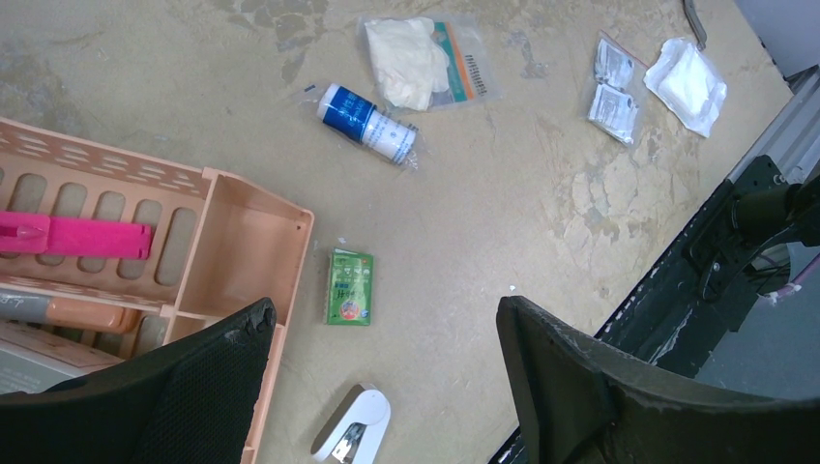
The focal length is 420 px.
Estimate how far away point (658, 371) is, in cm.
8.5
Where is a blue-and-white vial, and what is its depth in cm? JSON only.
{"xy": [367, 123], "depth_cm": 33.6}
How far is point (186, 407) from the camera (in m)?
0.090
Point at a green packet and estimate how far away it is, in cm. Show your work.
Location: (349, 286)
Edges: (347, 325), (352, 251)
Size in the image = √((352 − 347)² + (325 − 251)²) = 74 px
Actual size ≈ 5.8 cm
Distance = focal length × actual size / size in the image = 420 × 5.8 / 74 = 32.9 cm
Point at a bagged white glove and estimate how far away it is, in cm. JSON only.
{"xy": [425, 72], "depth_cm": 37.8}
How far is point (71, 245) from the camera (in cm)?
26.8
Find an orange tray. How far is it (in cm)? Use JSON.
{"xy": [242, 242], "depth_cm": 31.8}
